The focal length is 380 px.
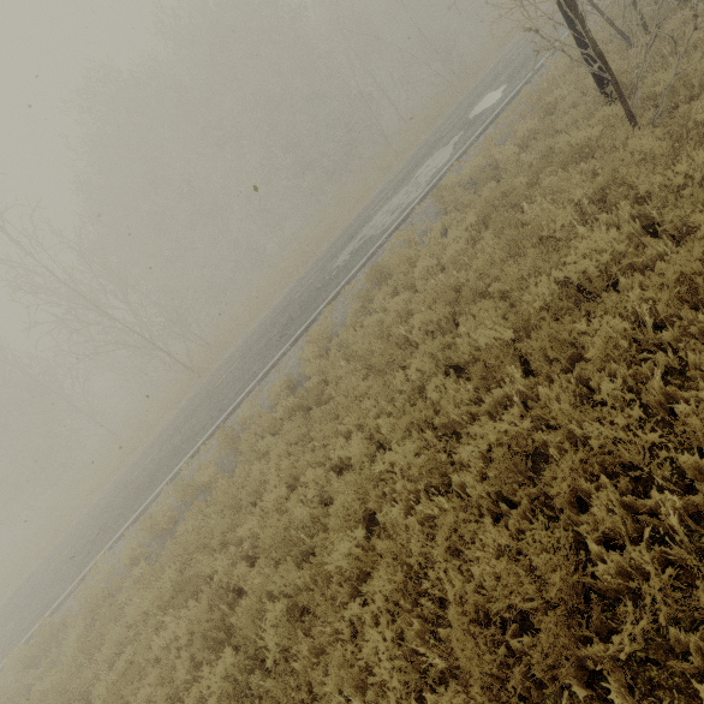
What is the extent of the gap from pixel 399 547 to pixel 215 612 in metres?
3.37

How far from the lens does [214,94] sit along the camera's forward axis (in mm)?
27196

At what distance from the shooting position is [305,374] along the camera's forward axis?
1045cm

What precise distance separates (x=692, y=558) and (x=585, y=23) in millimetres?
7100

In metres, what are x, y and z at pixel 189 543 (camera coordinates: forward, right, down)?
(7.93, -3.38, 3.96)

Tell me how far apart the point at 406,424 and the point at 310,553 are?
2504 millimetres

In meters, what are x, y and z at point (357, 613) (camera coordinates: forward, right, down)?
(4.40, 0.05, 2.94)

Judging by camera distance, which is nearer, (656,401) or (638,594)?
(638,594)

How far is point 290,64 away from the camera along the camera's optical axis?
2851cm

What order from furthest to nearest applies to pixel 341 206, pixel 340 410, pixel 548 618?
1. pixel 341 206
2. pixel 340 410
3. pixel 548 618

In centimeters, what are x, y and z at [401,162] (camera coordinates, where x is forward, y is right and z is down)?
(2122, 273, -1051)

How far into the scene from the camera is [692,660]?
2546 millimetres

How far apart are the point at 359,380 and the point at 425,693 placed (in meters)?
4.81

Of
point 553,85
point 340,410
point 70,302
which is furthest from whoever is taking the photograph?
point 70,302

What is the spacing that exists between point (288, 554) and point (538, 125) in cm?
1125

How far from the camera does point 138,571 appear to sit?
29.5 ft

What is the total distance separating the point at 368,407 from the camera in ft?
22.9

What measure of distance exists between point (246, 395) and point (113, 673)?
7372 mm

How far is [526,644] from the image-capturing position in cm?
321

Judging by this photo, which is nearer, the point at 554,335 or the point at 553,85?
the point at 554,335

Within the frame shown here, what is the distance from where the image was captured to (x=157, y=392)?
1076 inches

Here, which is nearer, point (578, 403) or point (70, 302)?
point (578, 403)

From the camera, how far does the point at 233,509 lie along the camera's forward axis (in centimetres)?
788
